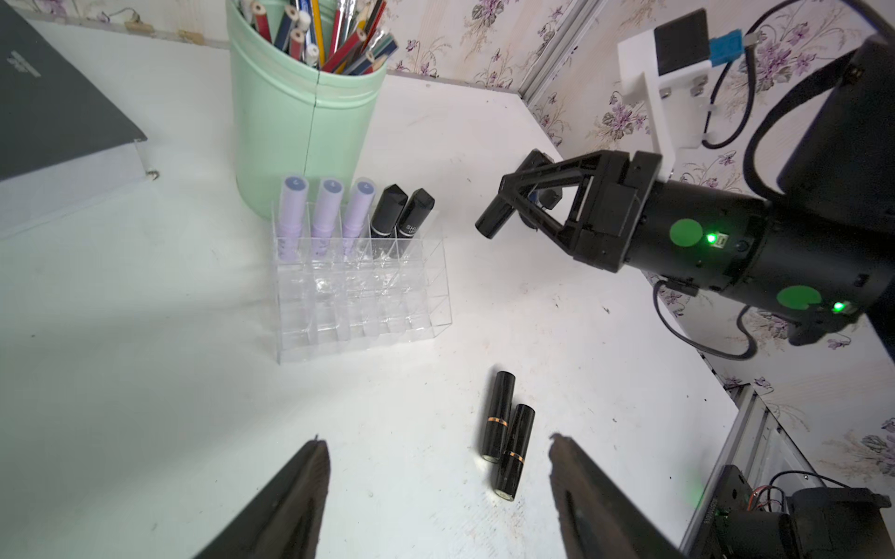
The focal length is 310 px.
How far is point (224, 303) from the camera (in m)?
0.250
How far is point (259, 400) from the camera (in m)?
0.231
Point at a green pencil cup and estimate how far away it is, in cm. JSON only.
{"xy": [303, 111], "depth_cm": 20.2}
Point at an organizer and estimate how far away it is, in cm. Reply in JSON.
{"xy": [361, 292], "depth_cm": 30.1}
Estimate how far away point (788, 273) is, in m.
0.156
